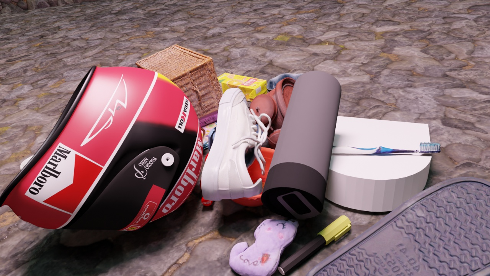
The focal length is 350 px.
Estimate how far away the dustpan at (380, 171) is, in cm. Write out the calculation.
Edges: (329, 164), (430, 164)
True size across the view ≈ 17.7 cm
Apparent size = 430 - 329 = 101 px
Depth = focal length · true size / apparent size = 350 · 17.7 / 101 = 61.3 cm
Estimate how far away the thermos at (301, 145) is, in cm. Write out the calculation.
Edges: (329, 74), (287, 217)
True size across the view ≈ 22.8 cm
Apparent size = √((329 - 287)² + (217 - 74)²) = 149 px
Depth = focal length · true size / apparent size = 350 · 22.8 / 149 = 53.6 cm
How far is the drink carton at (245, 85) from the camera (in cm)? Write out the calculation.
Edges: (219, 82), (267, 90)
True size across the view ≈ 12.4 cm
Apparent size = √((267 - 219)² + (90 - 82)²) = 49 px
Depth = focal length · true size / apparent size = 350 · 12.4 / 49 = 88.6 cm
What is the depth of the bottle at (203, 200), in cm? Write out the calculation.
Edges: (205, 156), (210, 205)
True size across the view ≈ 8.5 cm
Apparent size = √((210 - 205)² + (205 - 156)²) = 49 px
Depth = focal length · true size / apparent size = 350 · 8.5 / 49 = 60.7 cm
